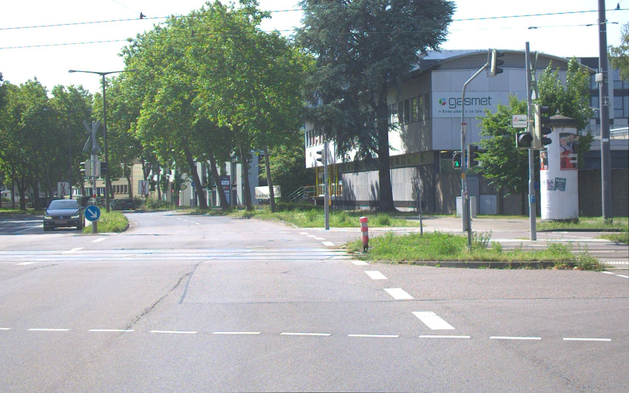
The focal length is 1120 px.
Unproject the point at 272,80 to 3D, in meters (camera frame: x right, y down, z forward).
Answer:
(-2.18, -6.12, 61.73)

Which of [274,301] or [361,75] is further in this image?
[361,75]

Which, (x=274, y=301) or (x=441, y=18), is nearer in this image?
(x=274, y=301)

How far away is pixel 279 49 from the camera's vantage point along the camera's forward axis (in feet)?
201

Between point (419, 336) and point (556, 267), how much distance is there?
831 centimetres

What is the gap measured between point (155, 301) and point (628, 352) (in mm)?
6802

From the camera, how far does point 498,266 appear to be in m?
19.4

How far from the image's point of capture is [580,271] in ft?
61.1

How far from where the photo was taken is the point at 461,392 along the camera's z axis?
838 cm

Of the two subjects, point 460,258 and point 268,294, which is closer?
point 268,294

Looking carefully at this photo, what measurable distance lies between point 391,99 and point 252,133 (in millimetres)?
9479

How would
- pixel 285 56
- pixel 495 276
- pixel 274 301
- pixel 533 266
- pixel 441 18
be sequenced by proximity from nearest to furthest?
pixel 274 301
pixel 495 276
pixel 533 266
pixel 285 56
pixel 441 18

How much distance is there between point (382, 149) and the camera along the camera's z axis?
217 ft

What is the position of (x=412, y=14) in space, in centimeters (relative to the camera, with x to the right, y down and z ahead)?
(576, -1017, 6464)

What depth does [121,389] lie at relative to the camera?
850cm

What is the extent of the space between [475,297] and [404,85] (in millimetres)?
51499

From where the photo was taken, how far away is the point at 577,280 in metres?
17.1

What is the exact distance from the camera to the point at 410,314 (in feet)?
43.5

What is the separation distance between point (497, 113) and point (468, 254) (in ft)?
155

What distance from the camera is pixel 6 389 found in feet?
27.9

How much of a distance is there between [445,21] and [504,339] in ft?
187

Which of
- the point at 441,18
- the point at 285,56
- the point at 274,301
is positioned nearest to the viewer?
the point at 274,301

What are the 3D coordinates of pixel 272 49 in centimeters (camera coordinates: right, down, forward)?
(-219, -773, 6089)
